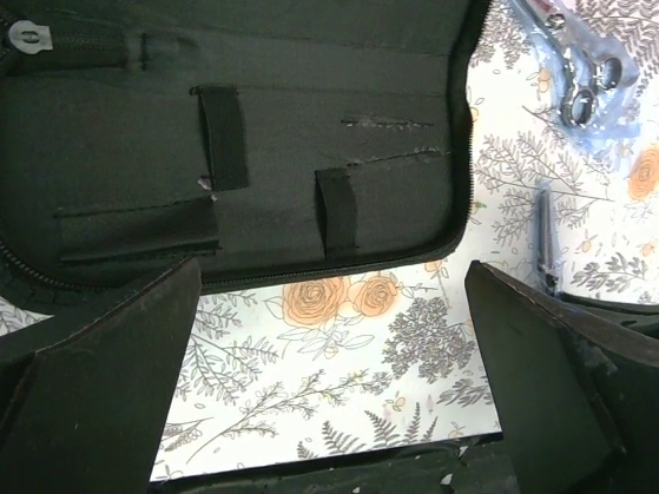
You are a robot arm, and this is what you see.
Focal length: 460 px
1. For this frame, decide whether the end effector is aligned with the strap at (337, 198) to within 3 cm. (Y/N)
N
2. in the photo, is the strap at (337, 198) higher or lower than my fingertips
higher
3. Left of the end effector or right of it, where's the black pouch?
left
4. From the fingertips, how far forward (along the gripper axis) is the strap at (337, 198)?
about 7.0 cm
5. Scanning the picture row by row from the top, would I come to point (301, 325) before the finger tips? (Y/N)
N
